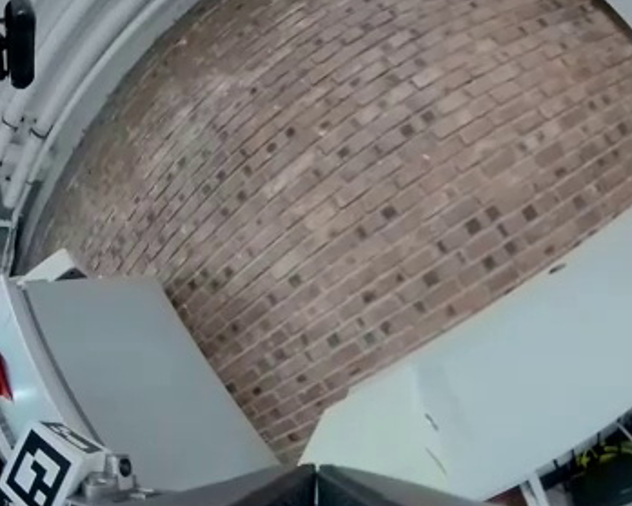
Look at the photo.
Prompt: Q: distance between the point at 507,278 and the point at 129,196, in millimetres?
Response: 1467 mm

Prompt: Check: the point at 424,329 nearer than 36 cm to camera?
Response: Nope

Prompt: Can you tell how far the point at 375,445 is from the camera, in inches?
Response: 12.3 in

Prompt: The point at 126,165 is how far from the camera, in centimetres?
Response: 112.8 cm

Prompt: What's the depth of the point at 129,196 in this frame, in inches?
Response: 43.7 in

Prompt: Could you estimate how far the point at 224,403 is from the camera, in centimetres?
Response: 81.0 cm

